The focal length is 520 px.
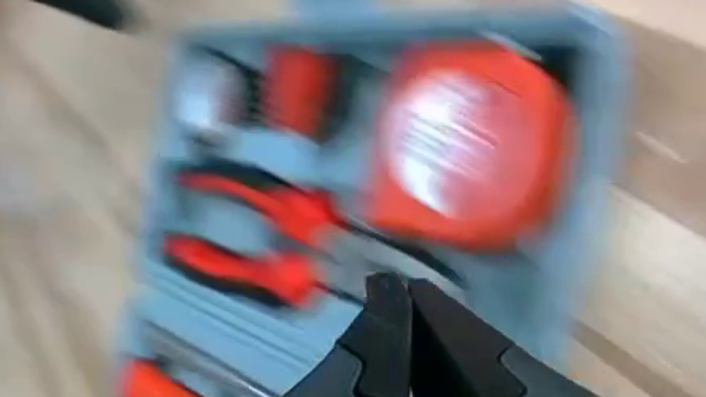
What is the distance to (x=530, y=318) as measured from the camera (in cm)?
15.4

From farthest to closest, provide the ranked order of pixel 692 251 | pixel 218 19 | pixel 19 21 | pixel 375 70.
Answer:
pixel 19 21 → pixel 218 19 → pixel 375 70 → pixel 692 251

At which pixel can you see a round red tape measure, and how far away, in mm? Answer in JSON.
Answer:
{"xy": [467, 143], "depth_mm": 151}

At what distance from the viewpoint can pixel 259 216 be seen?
210 millimetres

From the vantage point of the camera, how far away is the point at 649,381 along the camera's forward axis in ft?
0.44

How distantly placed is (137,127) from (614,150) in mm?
268

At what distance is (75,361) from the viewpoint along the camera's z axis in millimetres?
334

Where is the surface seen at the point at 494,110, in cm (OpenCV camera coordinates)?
(4.1, -2.5, 14.9)

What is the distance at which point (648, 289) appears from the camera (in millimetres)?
139

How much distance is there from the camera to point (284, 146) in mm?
208

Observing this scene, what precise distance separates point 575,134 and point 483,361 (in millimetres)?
109

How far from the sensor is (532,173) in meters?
0.14

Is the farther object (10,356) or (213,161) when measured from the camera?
(10,356)

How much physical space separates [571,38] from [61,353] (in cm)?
35.9

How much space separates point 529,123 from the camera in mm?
144

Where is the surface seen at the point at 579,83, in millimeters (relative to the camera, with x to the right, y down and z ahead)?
(69, -35, 157)

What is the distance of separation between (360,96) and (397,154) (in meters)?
0.04

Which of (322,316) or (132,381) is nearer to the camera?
(322,316)
